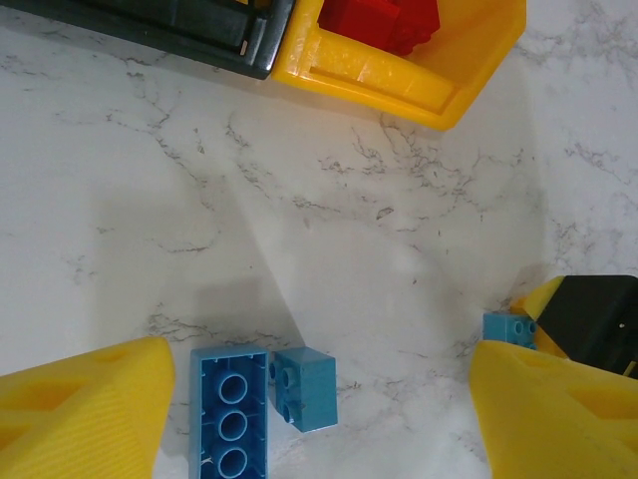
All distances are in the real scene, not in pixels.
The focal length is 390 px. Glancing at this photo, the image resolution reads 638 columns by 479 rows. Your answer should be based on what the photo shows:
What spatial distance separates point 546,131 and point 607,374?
329 mm

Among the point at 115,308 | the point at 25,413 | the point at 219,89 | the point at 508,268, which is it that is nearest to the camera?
the point at 25,413

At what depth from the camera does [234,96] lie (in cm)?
20.6

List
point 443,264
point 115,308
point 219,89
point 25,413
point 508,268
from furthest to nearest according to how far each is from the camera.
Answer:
point 508,268 > point 443,264 > point 219,89 > point 115,308 > point 25,413

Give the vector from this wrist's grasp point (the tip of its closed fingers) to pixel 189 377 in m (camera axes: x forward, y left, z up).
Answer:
(0.087, 0.061, -0.036)

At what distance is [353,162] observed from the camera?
239mm

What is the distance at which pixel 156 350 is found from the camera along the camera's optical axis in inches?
3.40

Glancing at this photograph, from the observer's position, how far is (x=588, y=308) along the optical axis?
0.744 ft

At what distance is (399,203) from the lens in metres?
0.254

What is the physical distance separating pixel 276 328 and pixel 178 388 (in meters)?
0.055

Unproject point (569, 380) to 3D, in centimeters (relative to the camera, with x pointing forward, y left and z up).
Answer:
(7.0, -4.6, -2.6)

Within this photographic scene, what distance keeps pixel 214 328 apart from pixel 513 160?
10.47 inches

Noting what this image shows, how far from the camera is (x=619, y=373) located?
21.0cm

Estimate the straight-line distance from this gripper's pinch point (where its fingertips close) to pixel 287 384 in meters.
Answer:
0.098

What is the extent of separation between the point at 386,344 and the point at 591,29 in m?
0.393

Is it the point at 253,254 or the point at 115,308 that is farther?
the point at 253,254

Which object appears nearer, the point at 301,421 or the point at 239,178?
the point at 301,421

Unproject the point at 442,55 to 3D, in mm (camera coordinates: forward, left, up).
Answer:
(236, -76, 111)

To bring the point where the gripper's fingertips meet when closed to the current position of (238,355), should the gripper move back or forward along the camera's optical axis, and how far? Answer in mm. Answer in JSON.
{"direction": "forward", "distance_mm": 77}

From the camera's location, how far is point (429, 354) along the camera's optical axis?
0.257 meters

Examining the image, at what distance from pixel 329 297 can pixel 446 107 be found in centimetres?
12.9

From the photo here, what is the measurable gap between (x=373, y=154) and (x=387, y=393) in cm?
14.9

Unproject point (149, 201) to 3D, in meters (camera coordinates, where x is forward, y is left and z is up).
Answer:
(0.182, 0.079, 0.017)

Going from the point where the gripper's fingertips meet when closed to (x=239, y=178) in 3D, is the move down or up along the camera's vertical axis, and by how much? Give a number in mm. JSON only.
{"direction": "up", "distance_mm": 61}

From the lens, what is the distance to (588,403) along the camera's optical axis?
0.071 metres

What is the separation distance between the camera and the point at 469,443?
0.269m

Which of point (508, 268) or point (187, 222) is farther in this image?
point (508, 268)
